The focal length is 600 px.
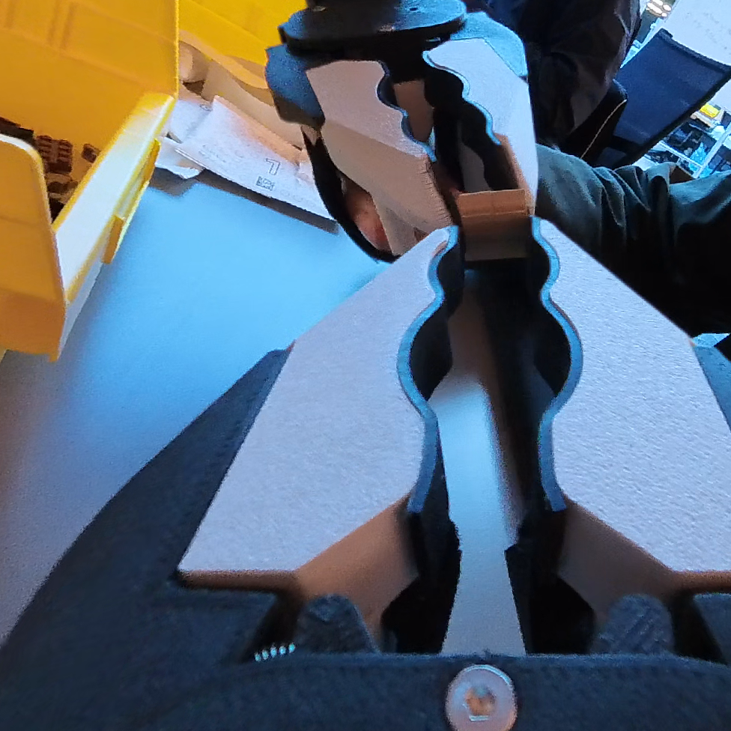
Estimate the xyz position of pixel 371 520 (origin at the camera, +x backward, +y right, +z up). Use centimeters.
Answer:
(-7.4, 0.2, -1.7)

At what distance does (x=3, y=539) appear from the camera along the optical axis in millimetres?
206

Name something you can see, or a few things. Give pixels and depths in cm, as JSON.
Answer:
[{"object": "small tan brick", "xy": [493, 227], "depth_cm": 13.5}]

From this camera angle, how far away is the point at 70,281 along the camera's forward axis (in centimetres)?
21.5

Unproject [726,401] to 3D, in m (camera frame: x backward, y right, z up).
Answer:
(-0.076, 0.051, -0.005)

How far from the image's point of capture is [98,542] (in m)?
0.08

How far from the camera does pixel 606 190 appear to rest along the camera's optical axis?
401mm

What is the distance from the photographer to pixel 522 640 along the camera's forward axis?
0.24 m

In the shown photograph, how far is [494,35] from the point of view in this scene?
0.21 m

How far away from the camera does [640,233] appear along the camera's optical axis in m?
0.41

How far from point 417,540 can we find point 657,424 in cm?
3.4

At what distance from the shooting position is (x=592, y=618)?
0.23 m
